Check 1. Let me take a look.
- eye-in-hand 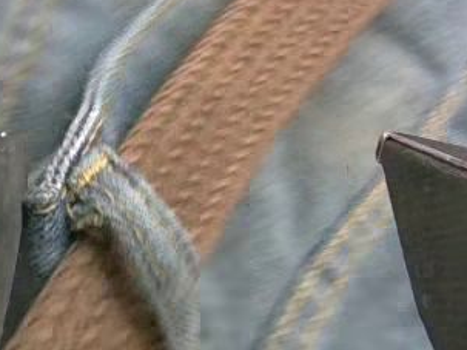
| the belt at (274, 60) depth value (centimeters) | 14.2 |
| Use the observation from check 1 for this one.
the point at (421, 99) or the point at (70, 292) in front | point at (70, 292) |
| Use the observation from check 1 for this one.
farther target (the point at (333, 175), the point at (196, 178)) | point at (333, 175) |
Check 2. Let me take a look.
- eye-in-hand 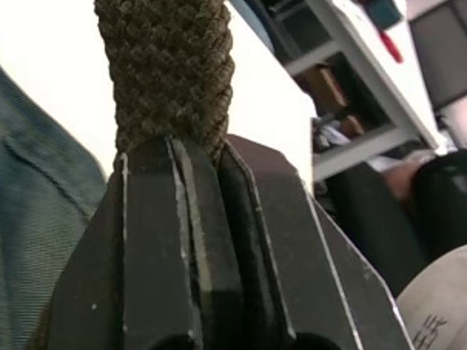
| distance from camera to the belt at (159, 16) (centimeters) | 9.2 |
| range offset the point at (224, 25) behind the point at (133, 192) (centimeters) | 2.1 |
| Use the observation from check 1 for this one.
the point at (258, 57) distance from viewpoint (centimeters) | 13.9 |
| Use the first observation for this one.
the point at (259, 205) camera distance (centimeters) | 15.0 |
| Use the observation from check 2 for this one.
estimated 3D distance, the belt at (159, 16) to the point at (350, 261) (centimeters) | 4.7 |
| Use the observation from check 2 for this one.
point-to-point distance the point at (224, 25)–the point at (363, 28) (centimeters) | 136.3 |
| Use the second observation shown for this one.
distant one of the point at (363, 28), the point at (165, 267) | point at (363, 28) |
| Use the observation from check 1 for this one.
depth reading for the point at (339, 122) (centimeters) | 16.8 |
